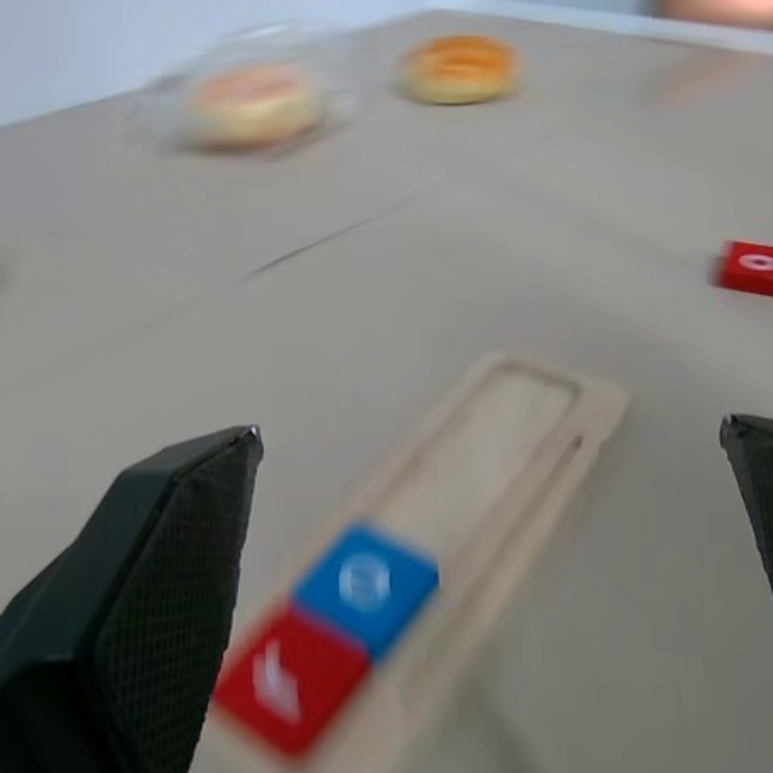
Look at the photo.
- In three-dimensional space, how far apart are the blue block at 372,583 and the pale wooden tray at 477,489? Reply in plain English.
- The straight-line distance between the blue block at 372,583 and the pale wooden tray at 477,489 is 2.1 in.
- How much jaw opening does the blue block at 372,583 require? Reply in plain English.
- The true width of the blue block at 372,583 is 1.2 in.
